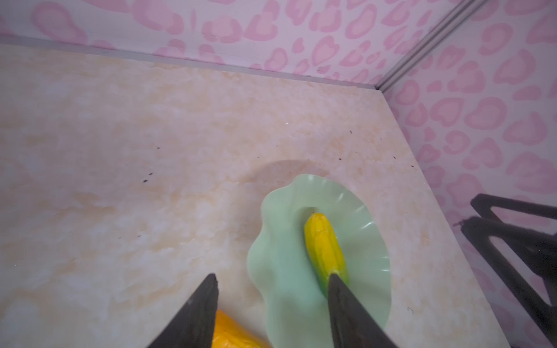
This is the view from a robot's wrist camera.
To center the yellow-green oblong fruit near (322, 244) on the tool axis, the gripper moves 76 mm to the right and 130 mm down.
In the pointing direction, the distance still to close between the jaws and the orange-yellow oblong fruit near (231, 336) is 53 mm.
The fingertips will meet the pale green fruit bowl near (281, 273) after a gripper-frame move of 16 mm to the right, 168 mm down and 136 mm forward.
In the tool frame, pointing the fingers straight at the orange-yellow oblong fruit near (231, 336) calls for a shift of 43 mm to the left and 153 mm down.
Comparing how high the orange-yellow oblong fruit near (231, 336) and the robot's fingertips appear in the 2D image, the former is lower.
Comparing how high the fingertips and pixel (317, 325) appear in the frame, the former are higher.
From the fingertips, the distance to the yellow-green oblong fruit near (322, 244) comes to 213 mm.
